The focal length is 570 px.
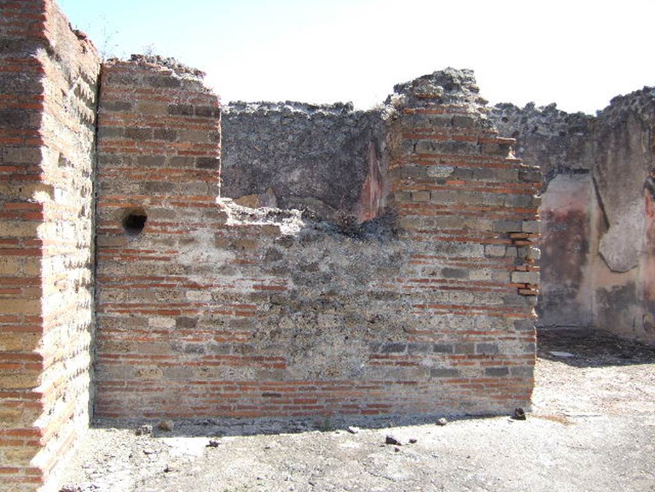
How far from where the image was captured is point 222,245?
15.8 feet

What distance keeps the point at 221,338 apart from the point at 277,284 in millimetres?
653

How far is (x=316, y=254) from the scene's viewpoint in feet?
16.5

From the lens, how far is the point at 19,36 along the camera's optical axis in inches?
139

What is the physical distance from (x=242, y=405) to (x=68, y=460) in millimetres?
1423

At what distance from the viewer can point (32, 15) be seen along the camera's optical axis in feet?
11.6

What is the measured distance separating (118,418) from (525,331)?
3631mm

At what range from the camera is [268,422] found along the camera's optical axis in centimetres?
485

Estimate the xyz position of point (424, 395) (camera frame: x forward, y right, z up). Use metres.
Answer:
(5.14, 0.87, -1.34)

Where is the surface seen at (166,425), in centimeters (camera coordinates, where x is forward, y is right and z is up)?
(460, -129, -143)

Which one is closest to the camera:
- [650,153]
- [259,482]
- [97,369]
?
[259,482]

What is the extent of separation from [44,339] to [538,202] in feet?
13.7

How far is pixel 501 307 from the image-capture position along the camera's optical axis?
5227 mm

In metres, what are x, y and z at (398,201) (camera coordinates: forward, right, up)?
(5.14, 0.63, 0.40)

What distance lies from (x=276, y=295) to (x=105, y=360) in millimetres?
1487

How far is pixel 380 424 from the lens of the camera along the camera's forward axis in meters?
4.93

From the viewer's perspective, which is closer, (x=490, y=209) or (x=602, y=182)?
(x=490, y=209)

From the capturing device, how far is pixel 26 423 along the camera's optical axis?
3438mm

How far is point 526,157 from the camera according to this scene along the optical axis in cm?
1034

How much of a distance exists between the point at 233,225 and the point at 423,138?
1.86 metres

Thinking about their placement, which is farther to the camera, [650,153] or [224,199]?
[650,153]

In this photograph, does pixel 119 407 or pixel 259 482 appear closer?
pixel 259 482

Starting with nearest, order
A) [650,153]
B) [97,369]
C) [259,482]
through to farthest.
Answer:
[259,482], [97,369], [650,153]
